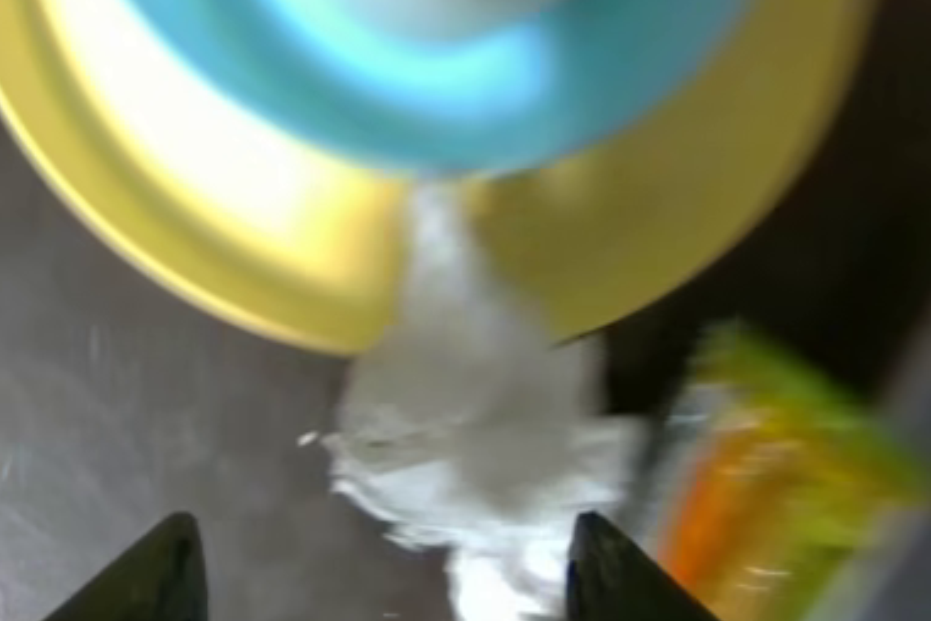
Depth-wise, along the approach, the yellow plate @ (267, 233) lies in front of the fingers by 3.3in.
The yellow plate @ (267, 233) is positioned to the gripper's left.
